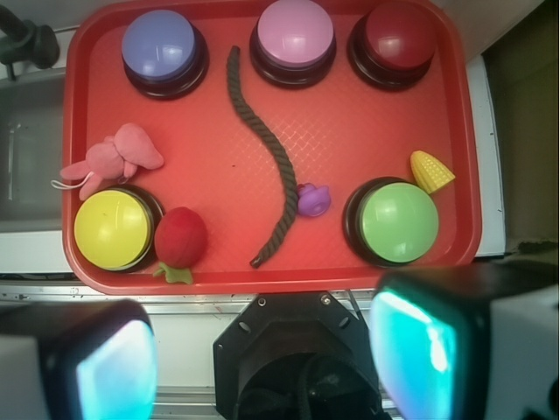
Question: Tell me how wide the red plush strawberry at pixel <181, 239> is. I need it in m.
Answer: Approx. 0.044 m

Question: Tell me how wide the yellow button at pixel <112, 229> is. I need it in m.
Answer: Approx. 0.070 m

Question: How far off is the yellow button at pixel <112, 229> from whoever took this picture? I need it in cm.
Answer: Approx. 24.5 cm

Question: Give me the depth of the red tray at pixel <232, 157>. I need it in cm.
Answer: Approx. 27.8 cm

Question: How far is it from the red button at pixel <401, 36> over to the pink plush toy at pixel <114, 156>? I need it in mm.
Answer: Approx. 277 mm

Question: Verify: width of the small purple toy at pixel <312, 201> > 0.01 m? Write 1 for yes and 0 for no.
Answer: 1

